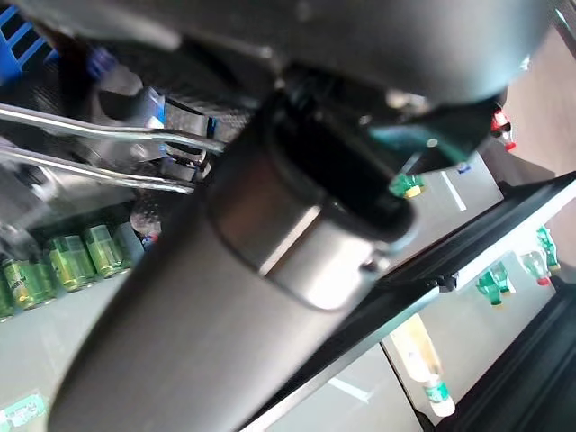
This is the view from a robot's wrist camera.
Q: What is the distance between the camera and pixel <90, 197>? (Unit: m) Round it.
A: I'd estimate 0.42 m.
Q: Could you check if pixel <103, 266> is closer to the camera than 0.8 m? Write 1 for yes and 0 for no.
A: 1
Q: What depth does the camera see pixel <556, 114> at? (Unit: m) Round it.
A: It's 0.96 m away.
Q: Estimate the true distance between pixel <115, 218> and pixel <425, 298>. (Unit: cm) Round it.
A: ~60 cm
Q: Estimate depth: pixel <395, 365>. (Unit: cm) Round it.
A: Approximately 70 cm.
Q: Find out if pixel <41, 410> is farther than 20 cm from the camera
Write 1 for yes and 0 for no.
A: 1
